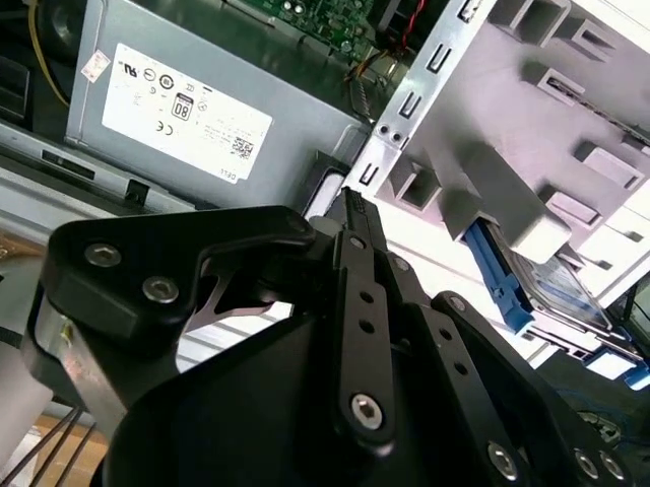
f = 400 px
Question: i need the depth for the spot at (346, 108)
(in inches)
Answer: 8.1

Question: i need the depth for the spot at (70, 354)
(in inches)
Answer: 3.0

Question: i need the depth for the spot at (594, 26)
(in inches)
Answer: 11.1

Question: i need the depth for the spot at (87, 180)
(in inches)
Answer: 8.2

